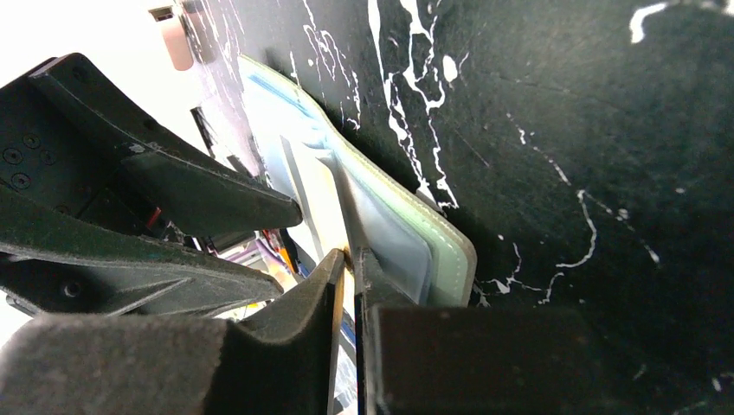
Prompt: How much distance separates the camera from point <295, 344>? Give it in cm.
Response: 5.9

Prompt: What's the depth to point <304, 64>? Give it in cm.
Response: 13.8

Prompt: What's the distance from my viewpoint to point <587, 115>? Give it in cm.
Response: 5.4

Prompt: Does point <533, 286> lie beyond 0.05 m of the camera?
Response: Yes.

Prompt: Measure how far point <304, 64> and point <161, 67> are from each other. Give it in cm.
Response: 54.2

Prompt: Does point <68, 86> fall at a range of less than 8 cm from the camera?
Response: No.

